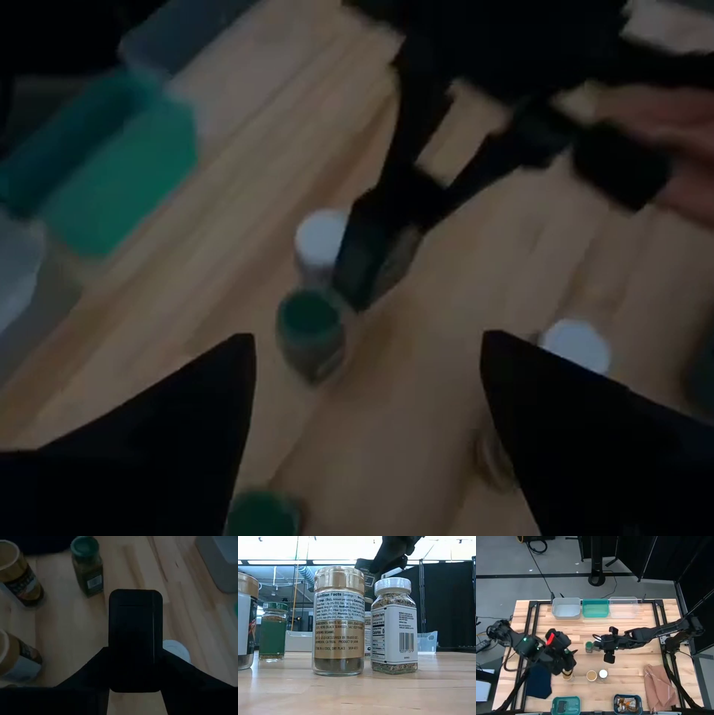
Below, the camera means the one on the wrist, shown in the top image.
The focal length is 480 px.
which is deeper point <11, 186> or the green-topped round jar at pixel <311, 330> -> Point <11, 186>
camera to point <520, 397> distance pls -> 9.1 centimetres
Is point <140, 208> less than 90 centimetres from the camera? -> Yes
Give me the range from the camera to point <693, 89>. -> 55.3 centimetres
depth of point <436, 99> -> 26.3 centimetres
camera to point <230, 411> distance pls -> 8.5 centimetres
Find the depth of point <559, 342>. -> 34.2 centimetres
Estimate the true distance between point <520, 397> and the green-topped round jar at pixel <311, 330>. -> 25.9 centimetres
